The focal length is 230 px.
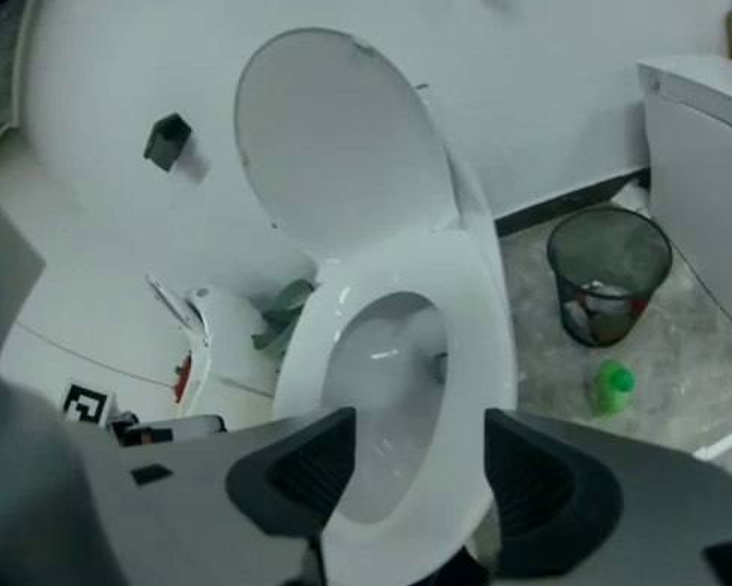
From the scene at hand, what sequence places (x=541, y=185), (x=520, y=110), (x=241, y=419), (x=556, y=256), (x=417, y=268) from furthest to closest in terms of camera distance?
(x=241, y=419)
(x=541, y=185)
(x=520, y=110)
(x=556, y=256)
(x=417, y=268)

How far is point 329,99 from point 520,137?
0.57 metres

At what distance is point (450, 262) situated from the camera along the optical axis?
0.27 meters

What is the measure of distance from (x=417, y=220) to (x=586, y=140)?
26.81 inches

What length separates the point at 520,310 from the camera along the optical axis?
0.58 m

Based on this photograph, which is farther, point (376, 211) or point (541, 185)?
point (541, 185)

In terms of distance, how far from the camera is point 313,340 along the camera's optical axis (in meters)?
0.39

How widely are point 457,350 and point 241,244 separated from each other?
1.13 metres

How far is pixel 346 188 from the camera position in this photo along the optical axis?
14.86 inches

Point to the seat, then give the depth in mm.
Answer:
(474, 320), 210 mm

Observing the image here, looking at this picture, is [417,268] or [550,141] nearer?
[417,268]

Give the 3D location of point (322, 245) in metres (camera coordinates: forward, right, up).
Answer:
(0.466, -0.090, 0.096)

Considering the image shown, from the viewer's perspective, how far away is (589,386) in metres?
0.34

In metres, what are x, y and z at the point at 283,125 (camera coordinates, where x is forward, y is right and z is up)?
(0.343, -0.153, 0.285)

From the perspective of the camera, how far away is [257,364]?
898 millimetres

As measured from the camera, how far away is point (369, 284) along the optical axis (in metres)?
0.38

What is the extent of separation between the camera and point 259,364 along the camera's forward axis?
2.958 feet
